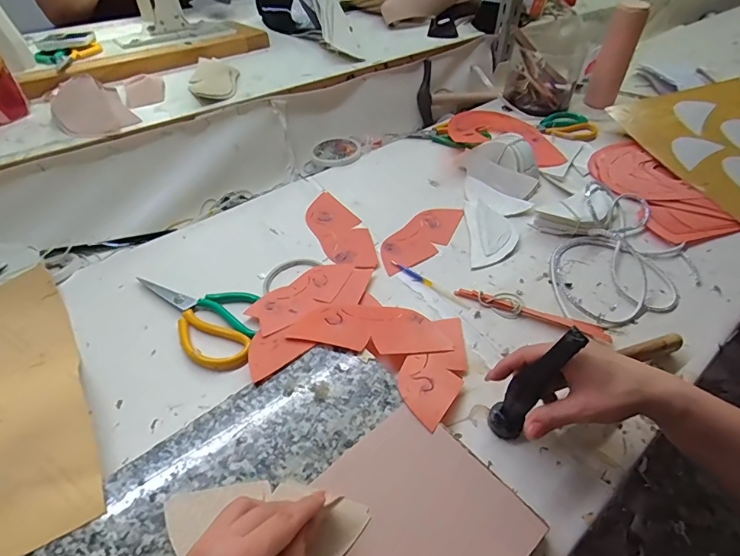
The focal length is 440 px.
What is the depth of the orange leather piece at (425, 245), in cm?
64.2
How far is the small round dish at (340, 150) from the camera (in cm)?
79.4
